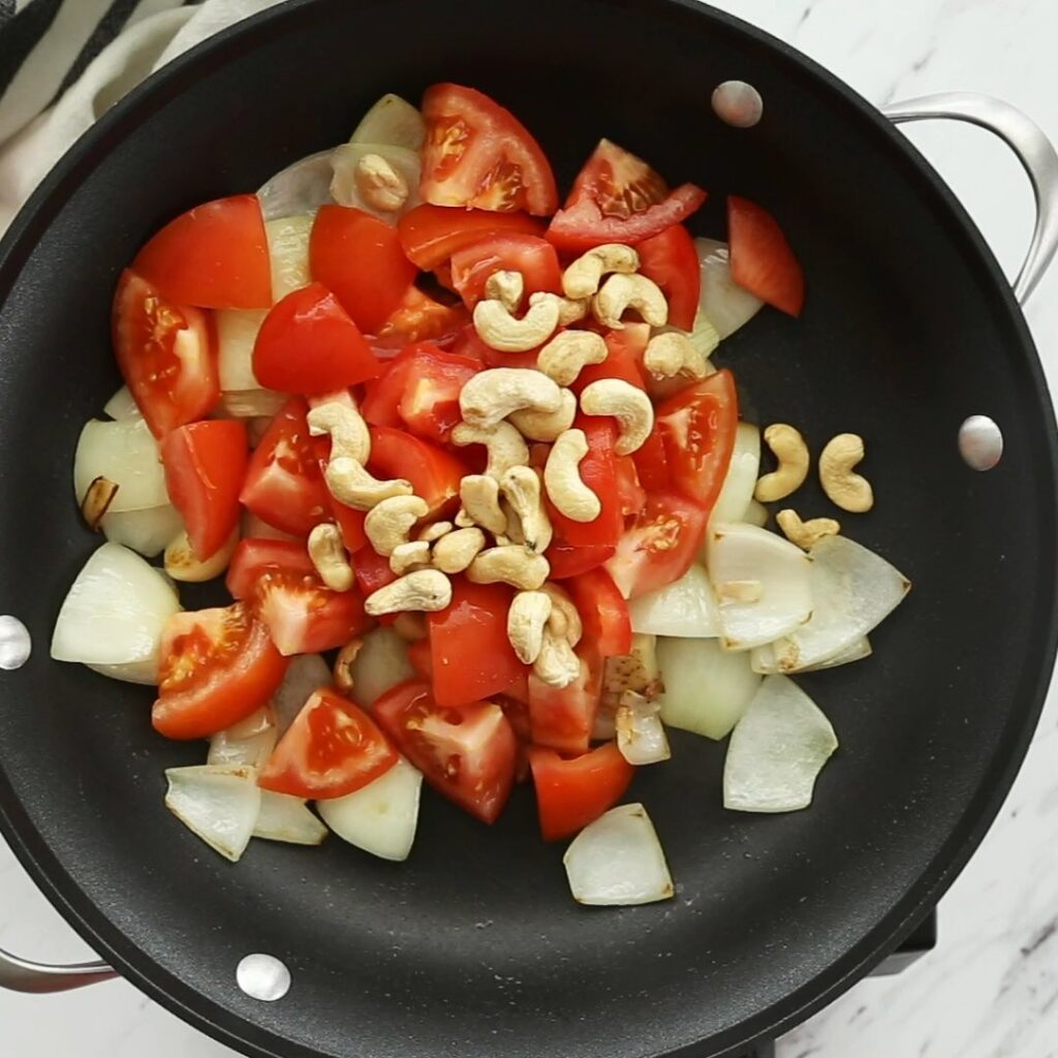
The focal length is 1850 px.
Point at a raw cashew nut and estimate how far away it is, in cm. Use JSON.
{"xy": [507, 395], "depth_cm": 47.7}
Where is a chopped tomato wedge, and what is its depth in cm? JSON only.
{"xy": [163, 355], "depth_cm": 50.6}
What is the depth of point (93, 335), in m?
0.51
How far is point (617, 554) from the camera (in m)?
0.50
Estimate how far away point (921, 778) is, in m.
0.52
